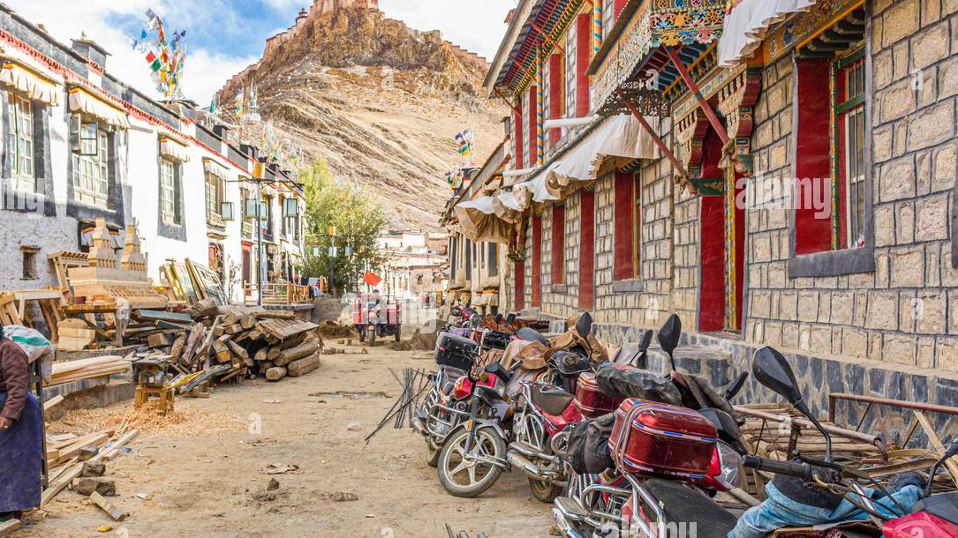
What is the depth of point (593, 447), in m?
4.121
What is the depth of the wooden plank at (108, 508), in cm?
641.8
